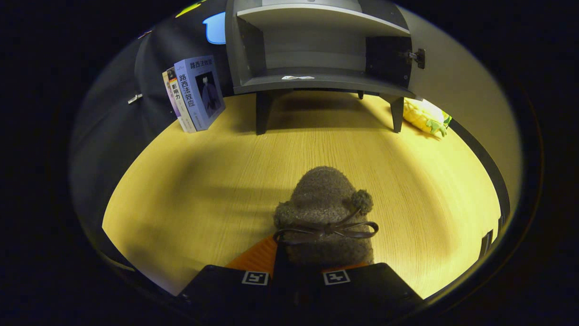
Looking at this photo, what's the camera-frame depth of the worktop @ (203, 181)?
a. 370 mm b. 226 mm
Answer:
b. 226 mm
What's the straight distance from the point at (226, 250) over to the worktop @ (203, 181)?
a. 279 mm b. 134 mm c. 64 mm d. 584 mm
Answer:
b. 134 mm
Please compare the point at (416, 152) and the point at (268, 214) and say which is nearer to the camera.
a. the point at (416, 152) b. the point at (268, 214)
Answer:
b. the point at (268, 214)
